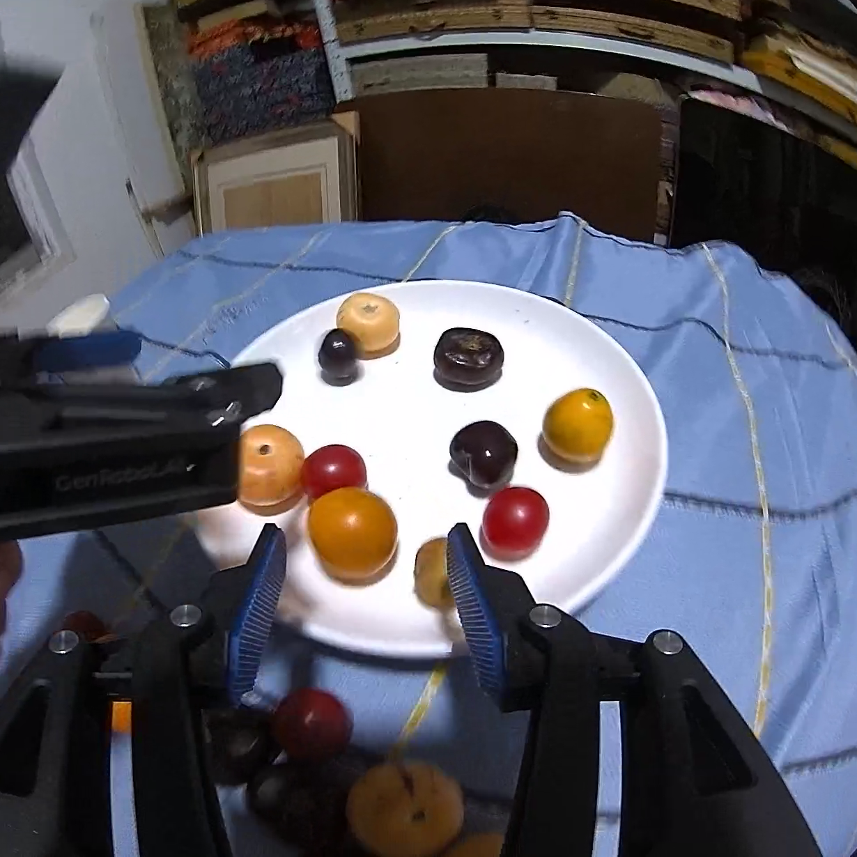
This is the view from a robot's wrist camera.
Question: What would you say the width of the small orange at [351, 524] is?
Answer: 36 mm

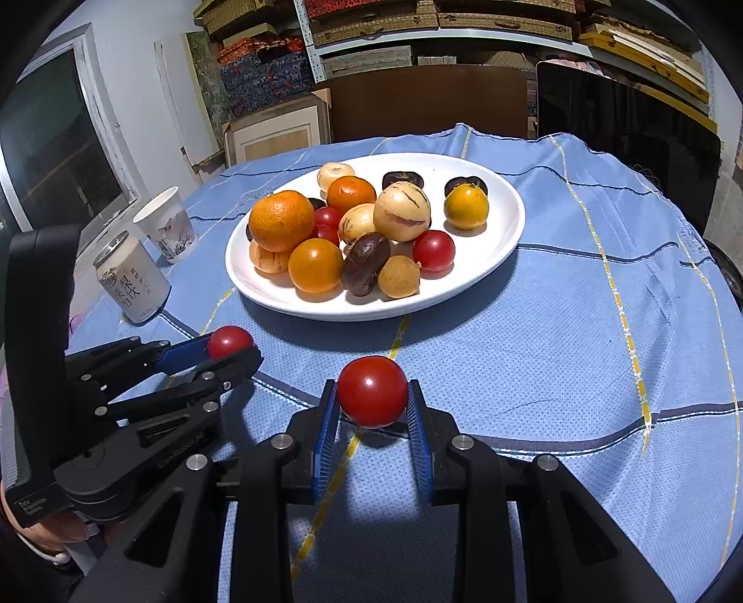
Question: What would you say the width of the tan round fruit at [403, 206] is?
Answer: 36 mm

